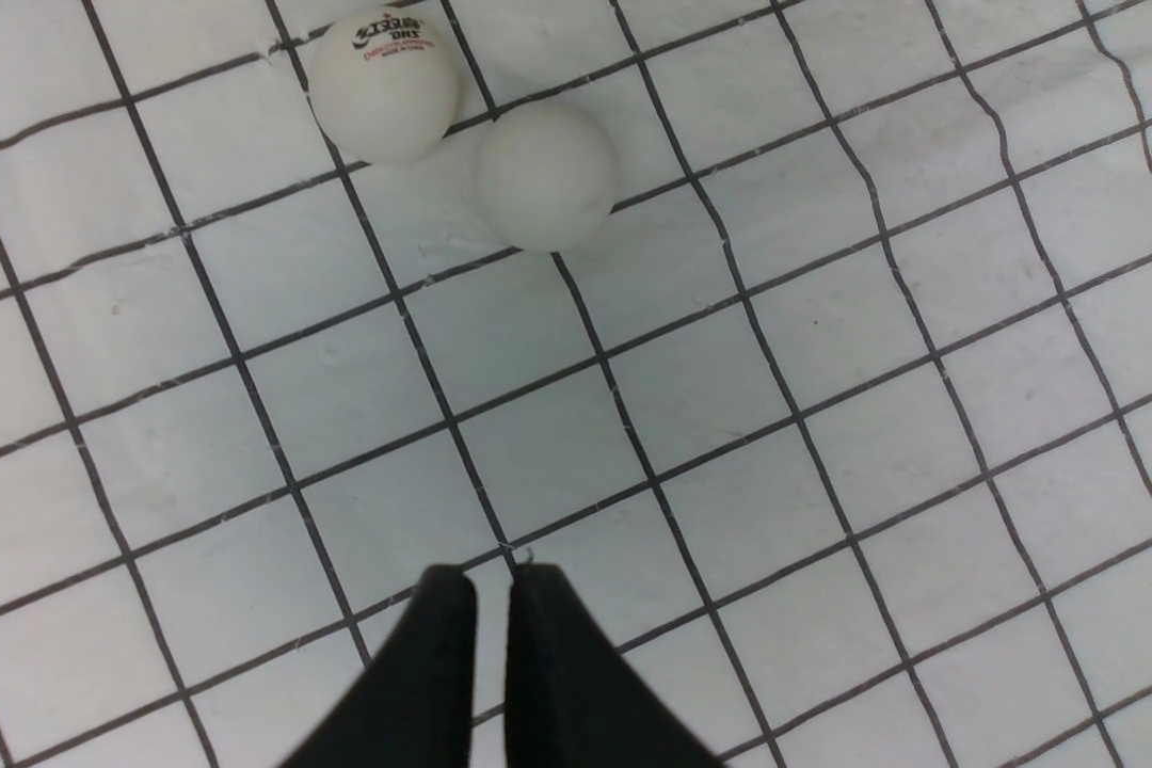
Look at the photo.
width of the plain ball (cm) ... 3.9
